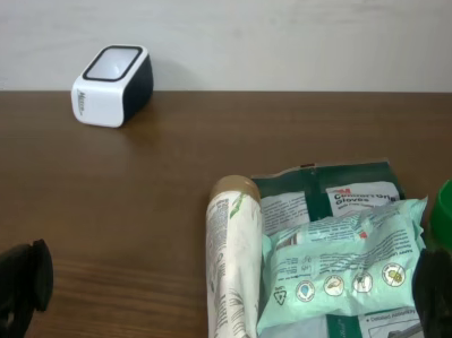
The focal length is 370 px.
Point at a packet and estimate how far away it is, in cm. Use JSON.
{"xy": [340, 260], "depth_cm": 23.9}
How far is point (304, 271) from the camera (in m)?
0.243
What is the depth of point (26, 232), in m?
0.357
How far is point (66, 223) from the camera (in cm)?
36.5
